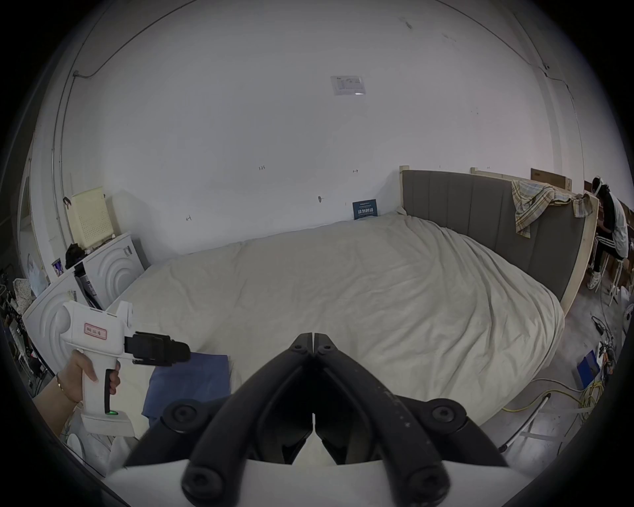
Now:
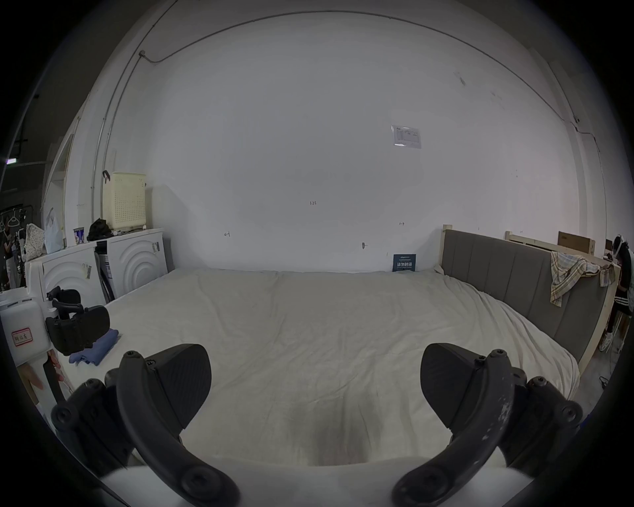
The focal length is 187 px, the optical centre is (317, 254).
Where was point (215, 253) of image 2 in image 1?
[182, 239]
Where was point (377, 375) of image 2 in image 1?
[327, 321]
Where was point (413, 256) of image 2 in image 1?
[373, 202]
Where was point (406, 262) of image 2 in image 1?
[367, 208]
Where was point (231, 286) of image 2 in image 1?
[199, 266]
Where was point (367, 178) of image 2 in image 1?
[312, 132]
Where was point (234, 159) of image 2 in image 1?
[179, 145]
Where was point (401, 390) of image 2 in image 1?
[351, 334]
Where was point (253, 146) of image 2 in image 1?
[194, 127]
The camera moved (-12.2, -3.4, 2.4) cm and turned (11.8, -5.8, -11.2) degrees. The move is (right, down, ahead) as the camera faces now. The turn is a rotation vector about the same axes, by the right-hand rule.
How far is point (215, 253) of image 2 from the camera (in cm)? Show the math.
Same point in image 1: (182, 239)
Lens distortion: too large to triangulate
Depth by eye ≈ 132.8 cm
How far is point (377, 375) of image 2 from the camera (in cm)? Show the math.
Same point in image 1: (327, 321)
Lens distortion: too large to triangulate
Depth by eye ≈ 39.1 cm
